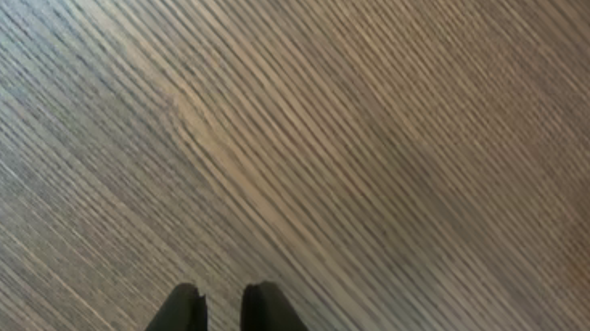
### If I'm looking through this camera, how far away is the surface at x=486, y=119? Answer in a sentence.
In camera coordinates, the surface at x=486, y=119 has a depth of 17.9 cm.

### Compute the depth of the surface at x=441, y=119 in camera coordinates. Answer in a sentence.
The surface at x=441, y=119 lies at roughly 17.6 cm from the camera.

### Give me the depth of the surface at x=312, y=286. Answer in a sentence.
The surface at x=312, y=286 has a depth from the camera of 17.6 cm.

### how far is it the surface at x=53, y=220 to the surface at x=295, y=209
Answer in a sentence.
The straight-line distance between the surface at x=53, y=220 and the surface at x=295, y=209 is 7.6 cm.

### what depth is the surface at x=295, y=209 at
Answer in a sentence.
Measured from the camera, the surface at x=295, y=209 is 17.1 cm away.

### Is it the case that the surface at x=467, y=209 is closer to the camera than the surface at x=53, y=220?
no

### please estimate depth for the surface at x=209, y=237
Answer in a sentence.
The distance between the lens and the surface at x=209, y=237 is 16.8 cm.

